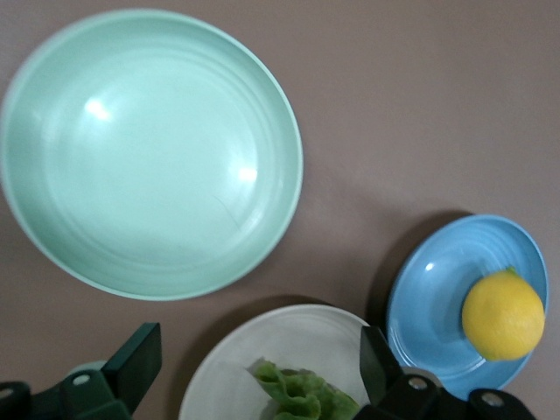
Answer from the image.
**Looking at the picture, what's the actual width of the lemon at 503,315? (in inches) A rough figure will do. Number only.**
3

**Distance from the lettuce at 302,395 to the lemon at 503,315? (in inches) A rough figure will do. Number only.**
8

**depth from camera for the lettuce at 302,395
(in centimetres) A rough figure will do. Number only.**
29

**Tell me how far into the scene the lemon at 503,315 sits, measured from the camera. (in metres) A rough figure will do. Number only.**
0.31

